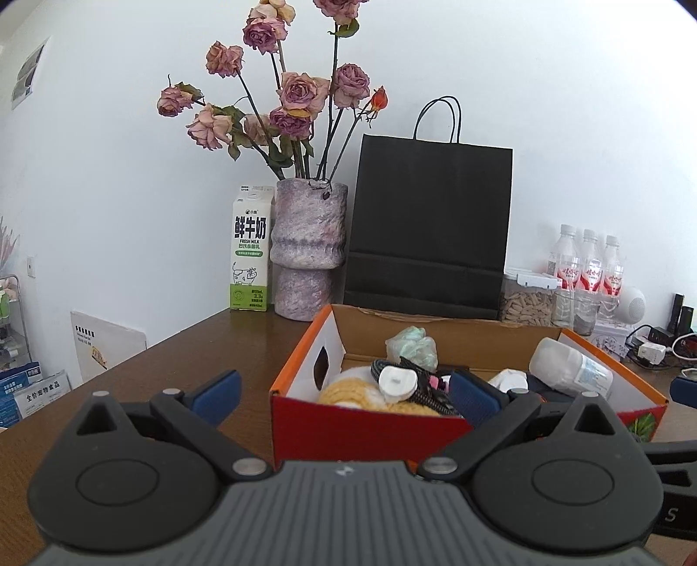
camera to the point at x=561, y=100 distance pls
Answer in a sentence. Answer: The depth of the point at x=561, y=100 is 49.0 centimeters.
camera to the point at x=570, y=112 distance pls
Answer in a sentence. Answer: The depth of the point at x=570, y=112 is 49.1 centimeters.
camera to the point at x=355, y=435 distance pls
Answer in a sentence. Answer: The depth of the point at x=355, y=435 is 18.5 centimeters.
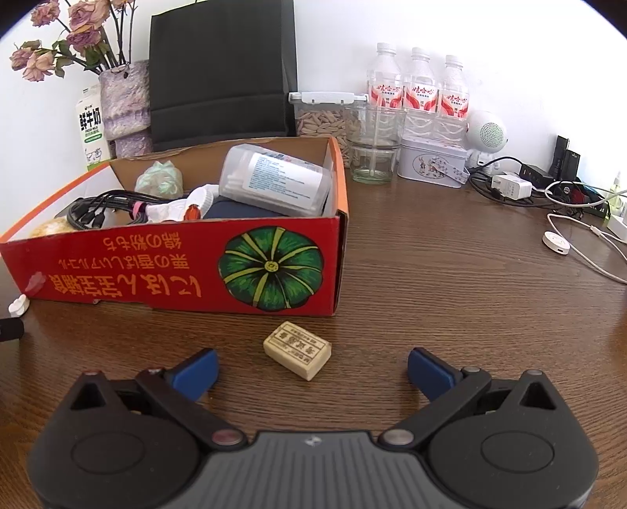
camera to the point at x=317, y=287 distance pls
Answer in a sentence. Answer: The depth of the point at x=317, y=287 is 16.9 centimeters.
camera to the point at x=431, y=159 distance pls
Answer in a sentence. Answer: The depth of the point at x=431, y=159 is 38.8 centimeters.
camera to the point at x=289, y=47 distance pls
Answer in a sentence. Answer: The depth of the point at x=289, y=47 is 36.1 centimeters.
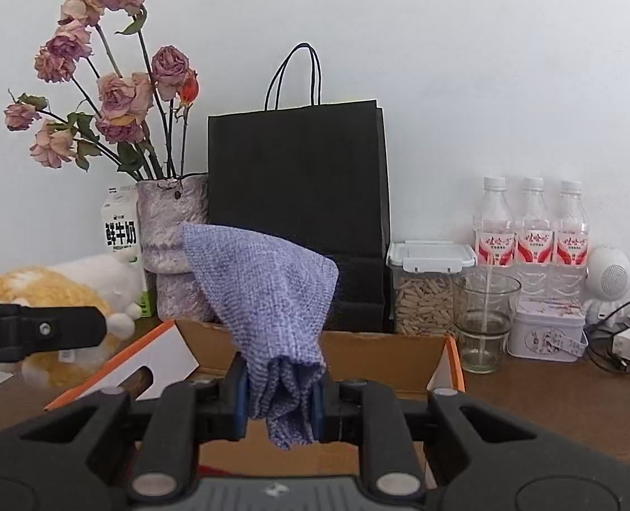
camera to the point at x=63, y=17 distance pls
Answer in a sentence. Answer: The depth of the point at x=63, y=17 is 44.3 centimeters.
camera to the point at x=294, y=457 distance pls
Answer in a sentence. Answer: The depth of the point at x=294, y=457 is 34.1 centimeters.
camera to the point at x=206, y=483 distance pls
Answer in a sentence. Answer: The depth of the point at x=206, y=483 is 5.4 centimeters.
